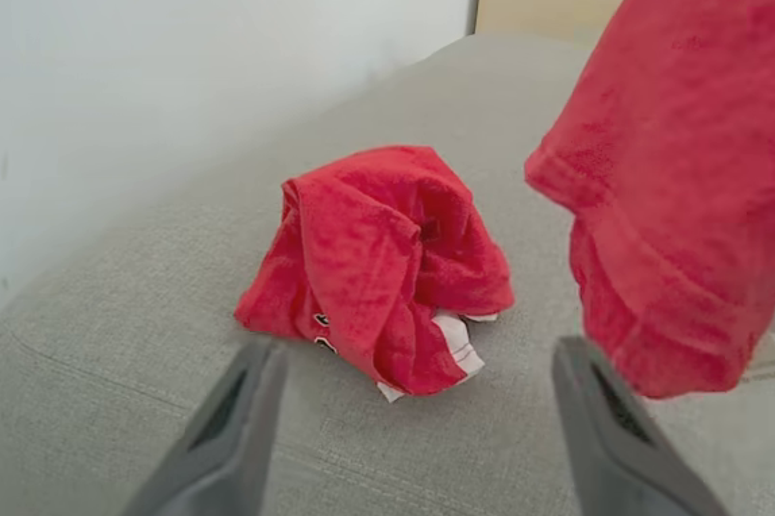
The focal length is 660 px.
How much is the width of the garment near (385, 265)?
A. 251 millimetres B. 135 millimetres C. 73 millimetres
B

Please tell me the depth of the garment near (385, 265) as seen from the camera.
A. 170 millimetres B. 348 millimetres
B

